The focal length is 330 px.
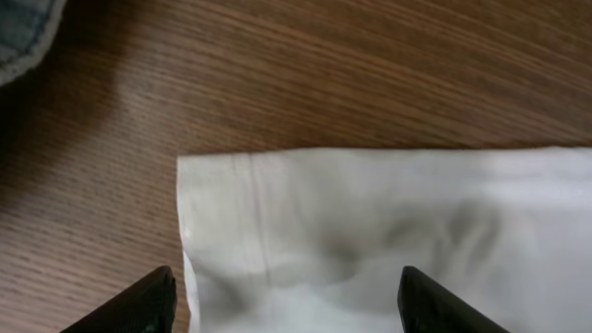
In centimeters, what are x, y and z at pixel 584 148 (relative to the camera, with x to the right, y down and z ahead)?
(12.1, -0.7, 13.8)

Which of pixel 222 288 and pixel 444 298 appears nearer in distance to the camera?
pixel 444 298

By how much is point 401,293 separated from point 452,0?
10.7 centimetres

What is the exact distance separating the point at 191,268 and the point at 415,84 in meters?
0.11

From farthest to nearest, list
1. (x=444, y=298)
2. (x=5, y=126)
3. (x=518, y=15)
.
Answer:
(x=518, y=15)
(x=5, y=126)
(x=444, y=298)

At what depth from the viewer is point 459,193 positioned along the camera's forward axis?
0.13 metres

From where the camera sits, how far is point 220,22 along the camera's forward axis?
0.368 feet

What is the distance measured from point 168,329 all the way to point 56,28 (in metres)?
0.10

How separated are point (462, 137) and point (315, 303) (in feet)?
0.28

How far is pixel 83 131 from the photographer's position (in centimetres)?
10.9

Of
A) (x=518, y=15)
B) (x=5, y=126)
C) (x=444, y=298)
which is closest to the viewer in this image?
(x=444, y=298)

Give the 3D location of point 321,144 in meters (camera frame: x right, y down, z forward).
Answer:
(0.009, -0.008, 0.121)

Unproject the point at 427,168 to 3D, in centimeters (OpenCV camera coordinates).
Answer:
(5.1, 0.1, 12.8)

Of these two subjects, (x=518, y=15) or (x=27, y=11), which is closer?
(x=27, y=11)

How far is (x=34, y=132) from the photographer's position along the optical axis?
0.11 meters

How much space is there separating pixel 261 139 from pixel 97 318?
72 millimetres

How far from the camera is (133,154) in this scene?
0.11m

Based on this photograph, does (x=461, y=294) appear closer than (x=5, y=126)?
No

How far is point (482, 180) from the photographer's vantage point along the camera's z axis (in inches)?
5.22

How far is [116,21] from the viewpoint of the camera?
10.8cm

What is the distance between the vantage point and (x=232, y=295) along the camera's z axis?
0.12 metres

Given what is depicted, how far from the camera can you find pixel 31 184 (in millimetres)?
108

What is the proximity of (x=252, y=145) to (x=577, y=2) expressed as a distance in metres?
0.14
